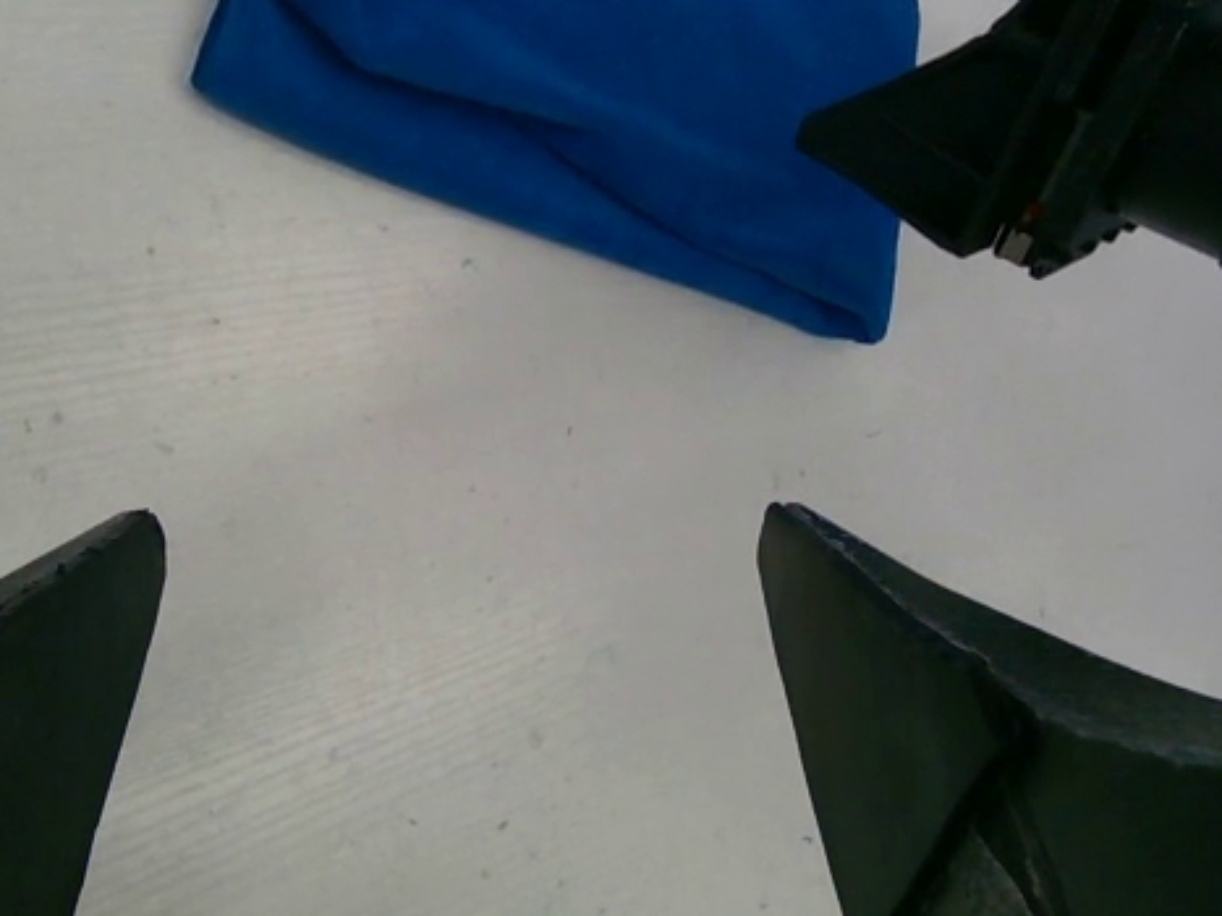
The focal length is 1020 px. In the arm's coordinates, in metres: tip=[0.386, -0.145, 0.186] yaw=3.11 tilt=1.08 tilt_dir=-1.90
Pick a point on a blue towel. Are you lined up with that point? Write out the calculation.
Blue towel: pixel (488, 3)
Spot straight below the gripper: (198, 515)
Gap right in the picture ≈ 0.090 m
Gap up in the picture ≈ 0.181 m
Picture right, in the arm's axes = (cos(yaw), sin(yaw)) = (cos(3.11), sin(3.11)) = (-1.000, 0.032)
Picture up, in the arm's axes = (-sin(yaw), cos(yaw)) = (-0.032, -1.000)
Move = gap right * picture right + gap up * picture up = 0.090 * (-1.000, 0.032) + 0.181 * (-0.032, -1.000) = (-0.096, -0.178) m
Target = tip + move = (0.386, -0.145) + (-0.096, -0.178) = (0.290, -0.323) m
Length of the move = sqrt((-0.096)^2 + (-0.178)^2) = 0.202 m
Lined up (within 0.02 m)? 0.202 >= 0.02, so no
